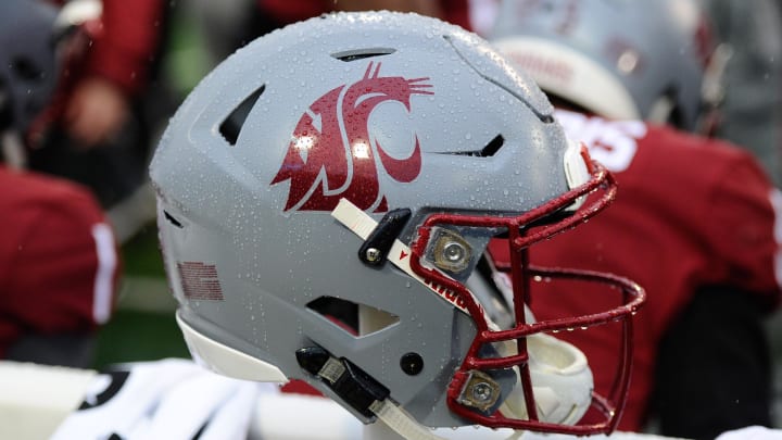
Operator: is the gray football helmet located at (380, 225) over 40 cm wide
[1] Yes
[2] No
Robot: 2
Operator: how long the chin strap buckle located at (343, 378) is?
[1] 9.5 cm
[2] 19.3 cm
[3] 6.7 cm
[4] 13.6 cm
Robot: 3
